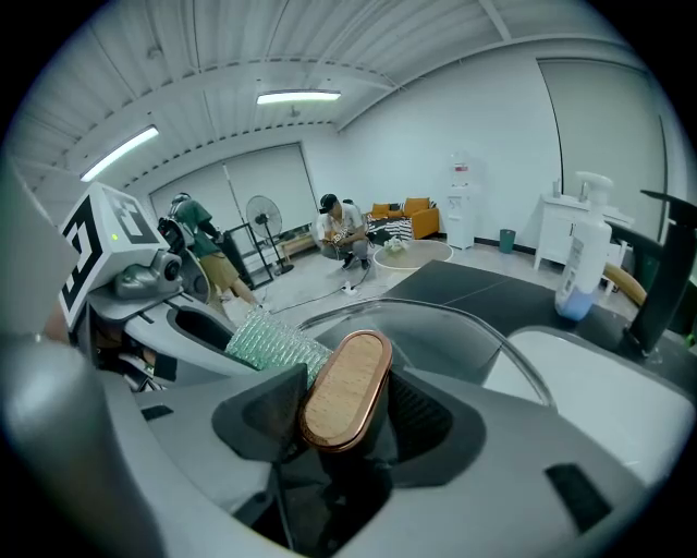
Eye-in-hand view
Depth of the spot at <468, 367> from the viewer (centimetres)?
12.4 centimetres or so.
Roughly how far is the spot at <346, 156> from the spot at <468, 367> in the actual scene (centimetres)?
approx 457.6 centimetres
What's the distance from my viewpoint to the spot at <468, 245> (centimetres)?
204.7 centimetres or so.
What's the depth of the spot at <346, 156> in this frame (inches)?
It's 133.7 inches away.
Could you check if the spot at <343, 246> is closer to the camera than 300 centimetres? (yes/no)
yes
